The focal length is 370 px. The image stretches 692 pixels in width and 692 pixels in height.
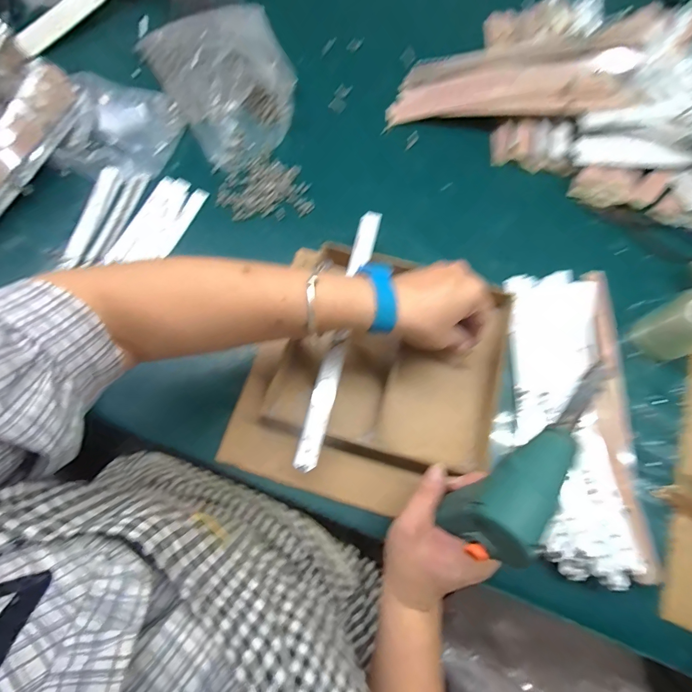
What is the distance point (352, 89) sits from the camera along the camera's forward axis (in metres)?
0.552

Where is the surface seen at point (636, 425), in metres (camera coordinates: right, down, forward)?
(0.303, 0.083, 0.387)

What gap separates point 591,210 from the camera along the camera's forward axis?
48.4 cm

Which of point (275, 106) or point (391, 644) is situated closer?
point (391, 644)

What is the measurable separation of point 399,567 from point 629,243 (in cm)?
47.3

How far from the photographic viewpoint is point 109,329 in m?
0.248

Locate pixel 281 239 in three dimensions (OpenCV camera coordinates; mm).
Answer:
(-81, -133, 465)

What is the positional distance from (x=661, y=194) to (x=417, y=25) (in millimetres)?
471

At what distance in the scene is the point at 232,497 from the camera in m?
0.371

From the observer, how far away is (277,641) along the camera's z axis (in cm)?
20.9

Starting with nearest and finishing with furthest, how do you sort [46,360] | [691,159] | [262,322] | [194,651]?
[194,651], [46,360], [262,322], [691,159]

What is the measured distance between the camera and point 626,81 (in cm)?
48.5

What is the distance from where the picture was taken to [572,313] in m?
0.421

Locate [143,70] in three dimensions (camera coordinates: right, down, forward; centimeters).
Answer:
(-30.6, -41.7, 55.9)

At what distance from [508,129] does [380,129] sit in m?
0.174

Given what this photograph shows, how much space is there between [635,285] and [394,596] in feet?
1.439

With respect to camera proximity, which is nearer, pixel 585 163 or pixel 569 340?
pixel 569 340

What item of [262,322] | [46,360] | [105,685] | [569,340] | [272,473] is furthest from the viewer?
[569,340]

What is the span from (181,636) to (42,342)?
176 mm

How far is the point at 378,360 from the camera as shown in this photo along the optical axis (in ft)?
1.351

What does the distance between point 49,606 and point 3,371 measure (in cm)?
11.0

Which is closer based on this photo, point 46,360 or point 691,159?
point 46,360

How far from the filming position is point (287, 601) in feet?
0.822
